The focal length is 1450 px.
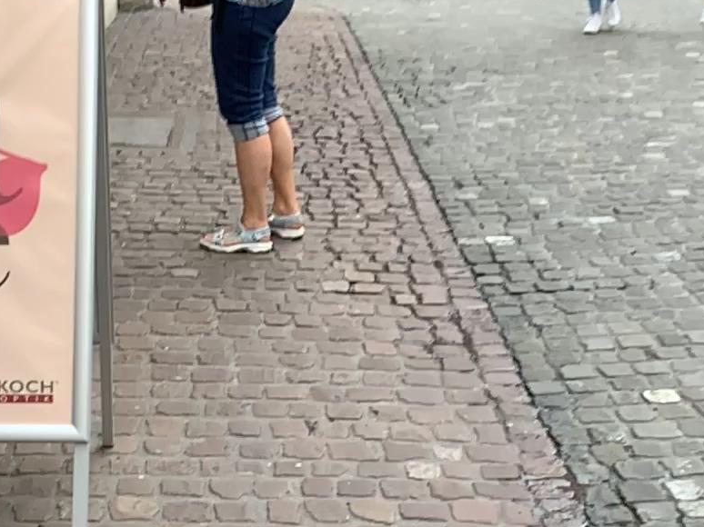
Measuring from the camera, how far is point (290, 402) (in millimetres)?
3692

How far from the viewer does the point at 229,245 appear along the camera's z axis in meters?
4.94

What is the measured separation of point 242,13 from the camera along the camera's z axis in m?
4.70

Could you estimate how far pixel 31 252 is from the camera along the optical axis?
270 centimetres

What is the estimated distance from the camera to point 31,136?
2708 mm

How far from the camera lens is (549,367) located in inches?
157

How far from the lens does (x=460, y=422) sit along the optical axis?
3.62 meters
